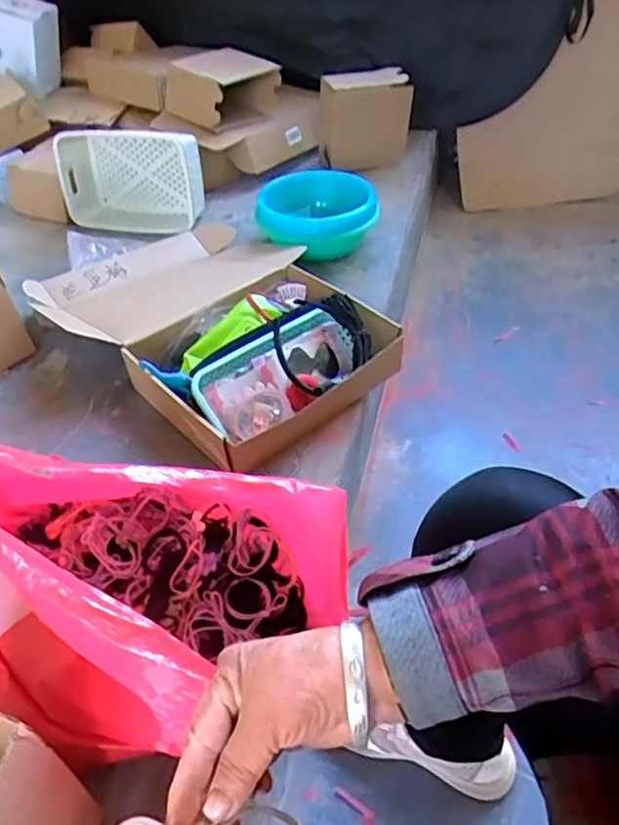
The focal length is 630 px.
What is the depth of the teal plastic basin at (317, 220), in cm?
125.7
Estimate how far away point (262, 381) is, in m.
0.84
